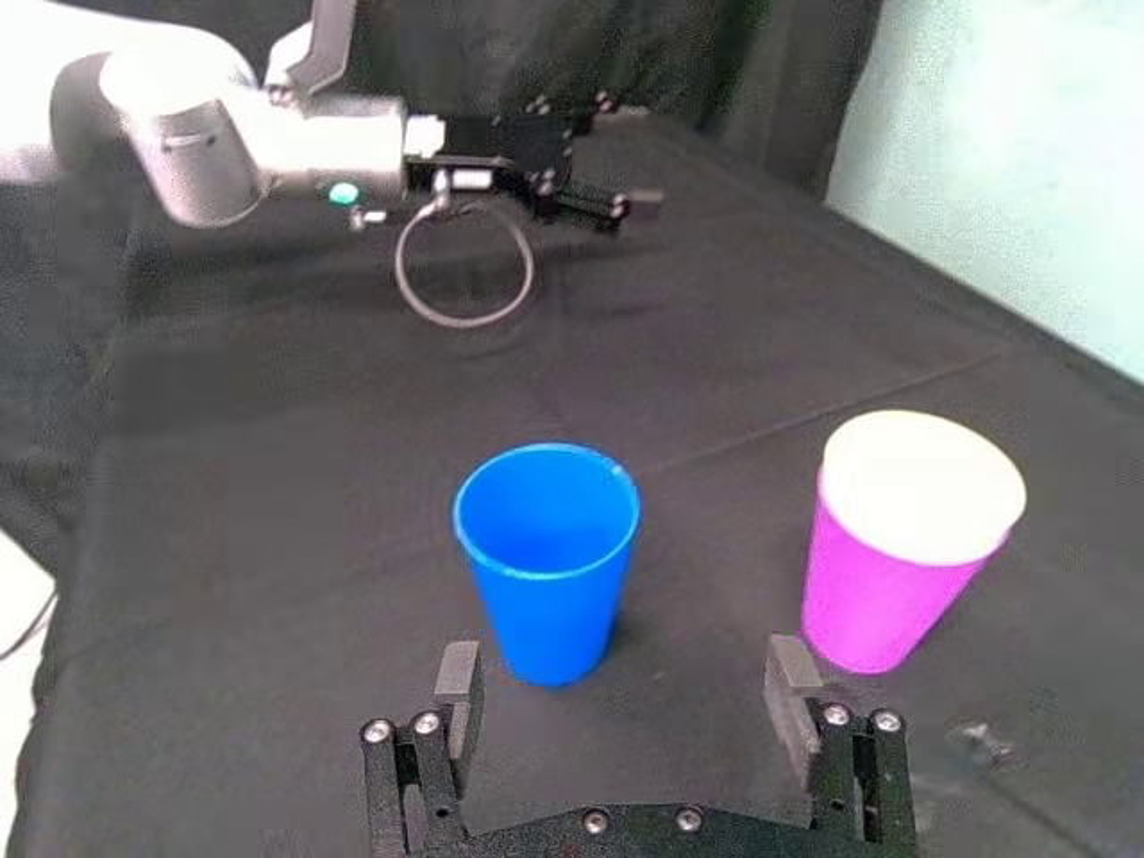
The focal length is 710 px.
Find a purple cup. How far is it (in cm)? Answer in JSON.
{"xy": [892, 587], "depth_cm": 23.6}
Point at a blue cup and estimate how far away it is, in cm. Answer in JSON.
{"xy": [544, 558], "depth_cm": 29.6}
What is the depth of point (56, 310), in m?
0.858
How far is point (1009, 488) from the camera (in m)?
0.234
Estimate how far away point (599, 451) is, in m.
0.389
